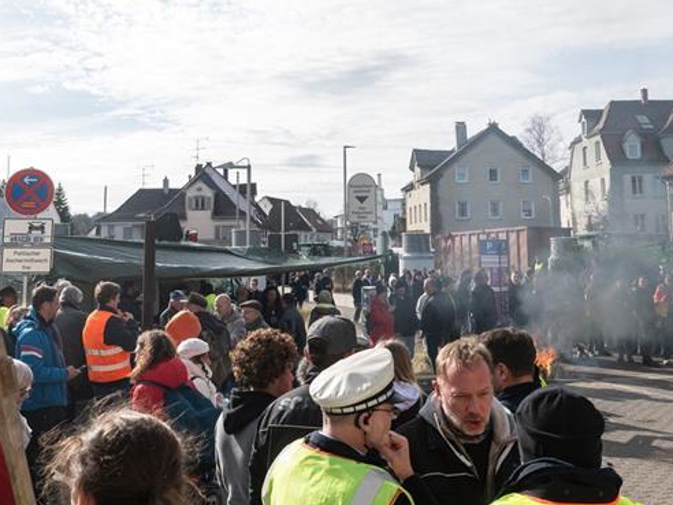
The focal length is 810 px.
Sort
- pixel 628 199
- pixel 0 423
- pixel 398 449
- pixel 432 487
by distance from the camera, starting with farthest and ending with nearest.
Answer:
pixel 628 199, pixel 432 487, pixel 398 449, pixel 0 423

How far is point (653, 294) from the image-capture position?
15.8 meters

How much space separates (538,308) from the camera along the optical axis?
17383mm

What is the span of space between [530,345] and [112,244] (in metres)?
11.6

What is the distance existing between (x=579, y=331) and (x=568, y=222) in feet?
149

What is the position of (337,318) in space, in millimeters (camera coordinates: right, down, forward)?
(-3, 416, 5210)

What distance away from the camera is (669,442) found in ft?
30.5

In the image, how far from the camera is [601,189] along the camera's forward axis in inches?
2132

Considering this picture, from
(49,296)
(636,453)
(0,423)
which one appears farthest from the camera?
(636,453)

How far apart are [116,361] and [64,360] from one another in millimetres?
675

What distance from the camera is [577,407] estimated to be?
2.20 m

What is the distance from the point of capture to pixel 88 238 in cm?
1465

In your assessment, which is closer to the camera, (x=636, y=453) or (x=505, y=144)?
(x=636, y=453)

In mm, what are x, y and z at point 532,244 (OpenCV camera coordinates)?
(5426, -253, 22761)

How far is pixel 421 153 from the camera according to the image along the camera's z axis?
68150 mm

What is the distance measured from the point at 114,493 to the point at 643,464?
7.64 metres

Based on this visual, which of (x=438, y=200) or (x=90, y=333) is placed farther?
(x=438, y=200)

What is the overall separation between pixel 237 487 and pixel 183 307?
5.64 meters

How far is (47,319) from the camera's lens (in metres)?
6.98

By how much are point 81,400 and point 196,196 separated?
60.6 m

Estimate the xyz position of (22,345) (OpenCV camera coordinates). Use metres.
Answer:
(-2.59, 0.76, 6.58)

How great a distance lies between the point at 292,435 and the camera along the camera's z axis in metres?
3.29

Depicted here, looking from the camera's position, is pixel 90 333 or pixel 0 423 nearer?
pixel 0 423
